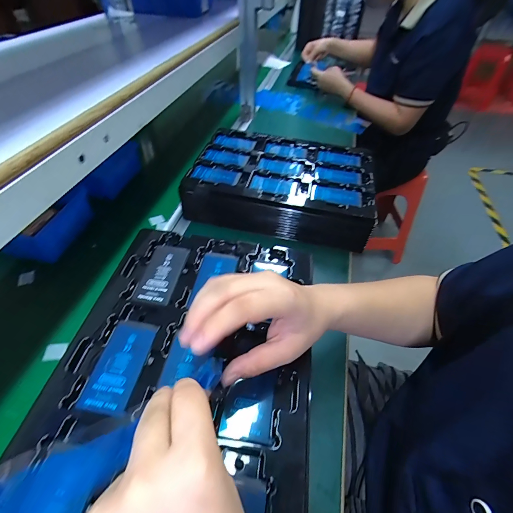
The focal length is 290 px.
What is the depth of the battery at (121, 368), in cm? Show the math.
Edges: (141, 323), (97, 413)
Actual span ~ 9.4 cm
Apparent span = sqrt((141 - 97)**2 + (413 - 323)**2) = 100 px
Depth = focal length * actual span / apparent span = 290 * 9.4 / 100 = 27.3 cm
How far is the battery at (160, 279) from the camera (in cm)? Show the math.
Edges: (173, 246), (148, 303)
Actual span ~ 7.3 cm
Apparent span = sqrt((173 - 148)**2 + (303 - 246)**2) = 62 px
Depth = focal length * actual span / apparent span = 290 * 7.3 / 62 = 34.1 cm
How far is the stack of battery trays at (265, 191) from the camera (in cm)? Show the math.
Edges: (182, 178), (377, 217)
Actual span ~ 38.7 cm
Apparent span = sqrt((377 - 182)**2 + (217 - 178)**2) = 199 px
Depth = focal length * actual span / apparent span = 290 * 38.7 / 199 = 56.4 cm
